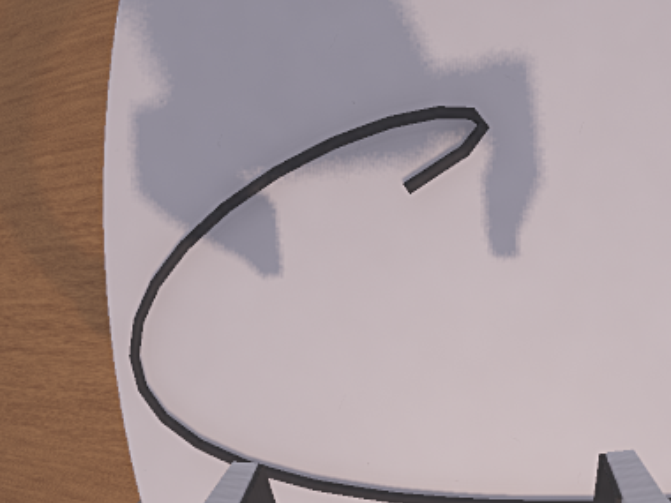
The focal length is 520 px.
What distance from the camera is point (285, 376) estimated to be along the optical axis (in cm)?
22.7

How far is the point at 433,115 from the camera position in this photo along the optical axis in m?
0.207

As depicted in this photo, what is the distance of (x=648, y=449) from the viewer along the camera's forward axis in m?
0.196

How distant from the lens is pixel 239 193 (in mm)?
223

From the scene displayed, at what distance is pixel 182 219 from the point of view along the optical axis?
235 mm

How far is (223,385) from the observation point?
233 mm

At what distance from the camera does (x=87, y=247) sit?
111.0 cm

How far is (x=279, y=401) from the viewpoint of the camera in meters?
0.228

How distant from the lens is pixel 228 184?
0.230 meters

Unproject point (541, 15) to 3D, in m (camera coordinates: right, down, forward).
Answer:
(0.085, -0.107, 0.201)
